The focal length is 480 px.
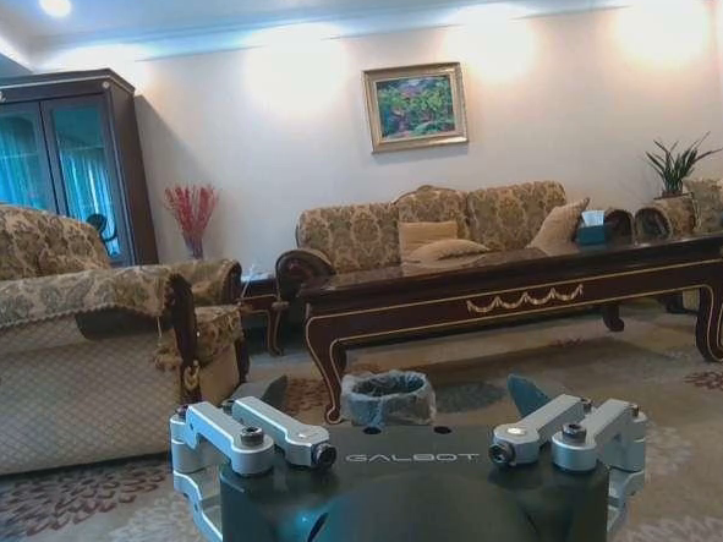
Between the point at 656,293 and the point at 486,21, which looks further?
the point at 486,21

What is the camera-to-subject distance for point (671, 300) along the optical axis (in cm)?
274.8

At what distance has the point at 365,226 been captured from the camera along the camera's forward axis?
3636mm

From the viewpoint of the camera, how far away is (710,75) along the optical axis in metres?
3.988

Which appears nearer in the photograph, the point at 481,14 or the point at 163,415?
the point at 163,415

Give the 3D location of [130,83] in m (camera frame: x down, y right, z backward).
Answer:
(-1.473, -1.819, -3.828)

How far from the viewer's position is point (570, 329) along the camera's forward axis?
108.87 inches

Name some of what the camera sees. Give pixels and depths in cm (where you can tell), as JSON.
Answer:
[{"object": "table", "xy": [516, 286], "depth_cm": 182.3}, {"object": "trash bin", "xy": [387, 395]}]

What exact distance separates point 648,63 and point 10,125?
4.956 metres

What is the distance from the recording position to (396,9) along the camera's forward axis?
3.888 m

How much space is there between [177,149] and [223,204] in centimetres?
56.0

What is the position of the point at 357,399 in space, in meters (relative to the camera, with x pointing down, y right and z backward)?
(0.332, -0.009, -1.245)

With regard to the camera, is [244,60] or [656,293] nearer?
[656,293]

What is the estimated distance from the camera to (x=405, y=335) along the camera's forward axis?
2866 millimetres

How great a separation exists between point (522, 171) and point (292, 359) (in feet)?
7.950

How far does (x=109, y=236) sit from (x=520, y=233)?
3023 mm

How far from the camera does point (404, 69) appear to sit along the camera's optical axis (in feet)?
12.738

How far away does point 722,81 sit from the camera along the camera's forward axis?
398.2 centimetres
